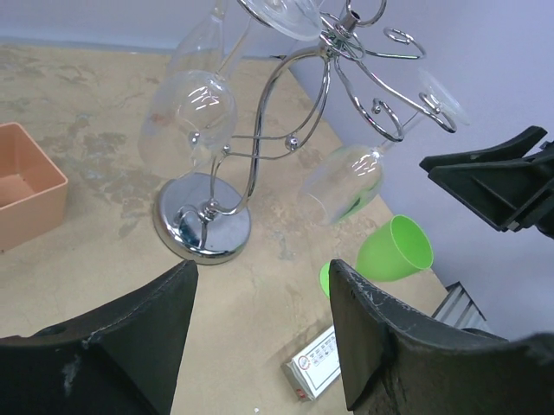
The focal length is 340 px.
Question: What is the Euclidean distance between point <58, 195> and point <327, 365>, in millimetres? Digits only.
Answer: 379

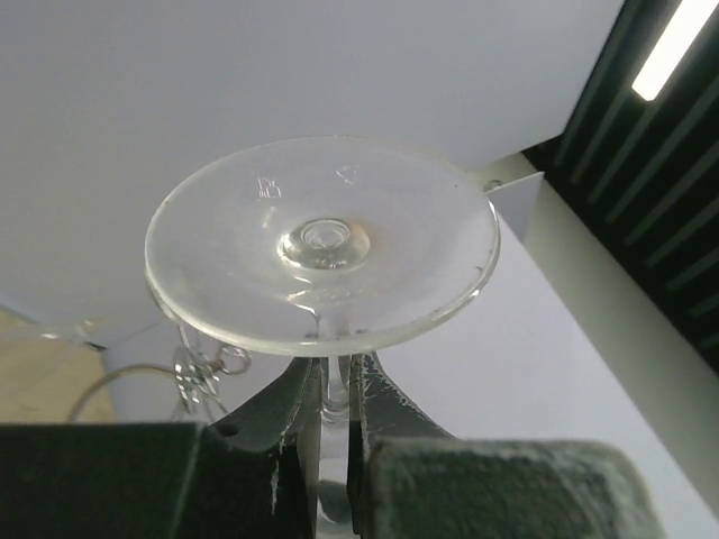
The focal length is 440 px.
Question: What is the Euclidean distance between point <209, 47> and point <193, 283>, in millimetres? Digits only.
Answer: 577

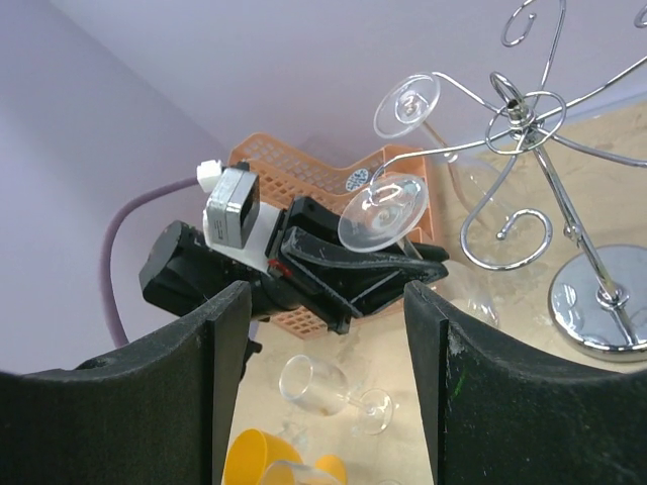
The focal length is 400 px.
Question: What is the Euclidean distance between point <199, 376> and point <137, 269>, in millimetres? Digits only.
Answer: 773

